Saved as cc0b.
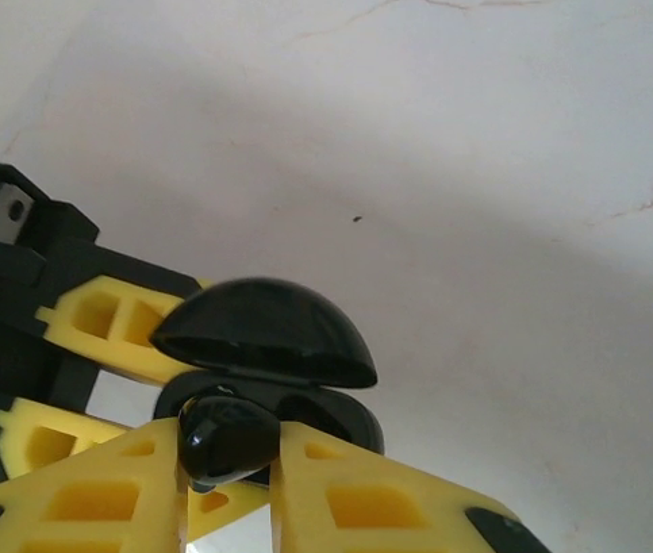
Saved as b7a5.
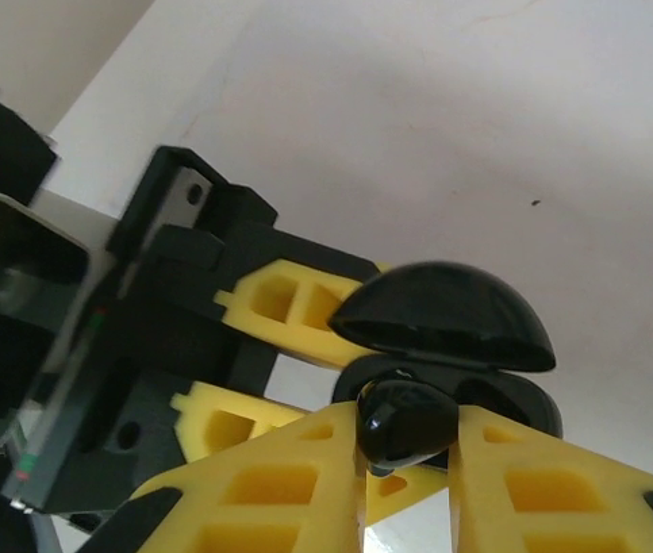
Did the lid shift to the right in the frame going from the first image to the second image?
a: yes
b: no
a
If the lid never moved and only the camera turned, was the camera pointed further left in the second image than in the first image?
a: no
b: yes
b
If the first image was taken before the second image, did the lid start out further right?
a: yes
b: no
b
